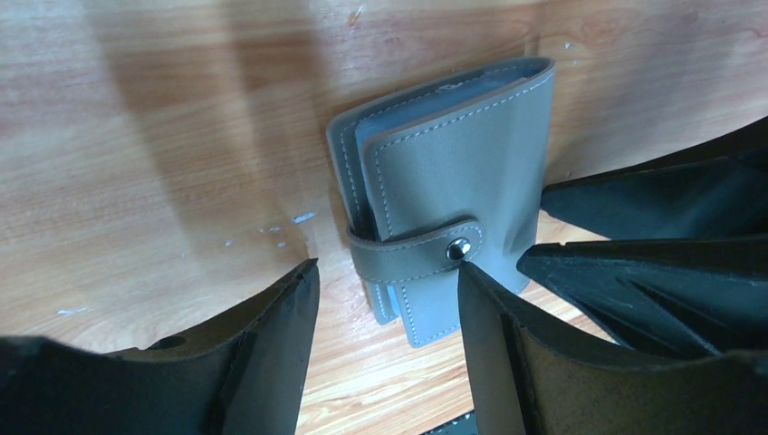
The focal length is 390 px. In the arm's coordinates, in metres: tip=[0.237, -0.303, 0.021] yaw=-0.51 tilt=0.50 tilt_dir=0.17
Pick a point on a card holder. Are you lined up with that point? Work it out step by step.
Card holder: at (453, 180)
Going straight down, the gripper lands at: (387, 267)
Gap right in the image ≈ 0.018 m
Gap up in the image ≈ 0.039 m
Image right, in the arm's axes = (cos(yaw), sin(yaw)) = (cos(-0.51), sin(-0.51)) = (0.873, -0.488)
Image up, in the arm's axes = (-sin(yaw), cos(yaw)) = (0.488, 0.873)
Move = gap right × image right + gap up × image up = 0.018 × (0.873, -0.488) + 0.039 × (0.488, 0.873) = (0.035, 0.025) m
Target = tip + move = (0.237, -0.303) + (0.035, 0.025) = (0.272, -0.278) m
Length of the move = √(0.035² + 0.025²) = 0.043 m
Lined up (within 0.02 m)? 0.043 ≥ 0.02, so no
